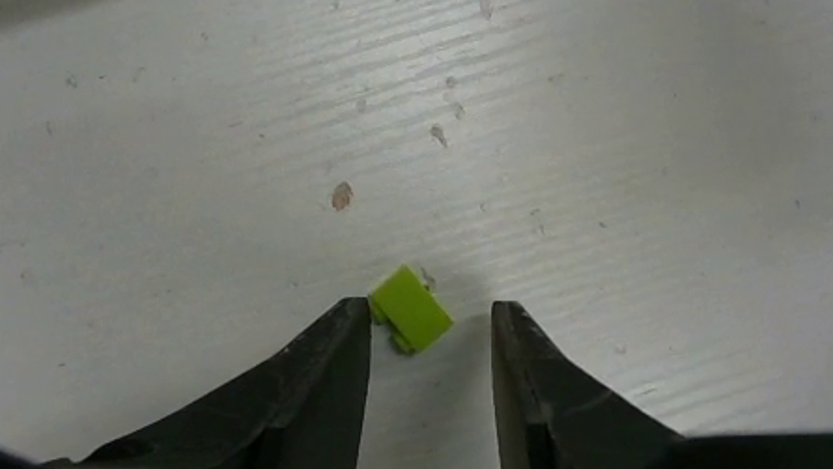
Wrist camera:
How wide must the gripper open to fit around the lone lime green lego?
Answer: 0.6 inches
How far away does the table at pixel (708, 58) sit from the point where this was shot?
Answer: 6.7 inches
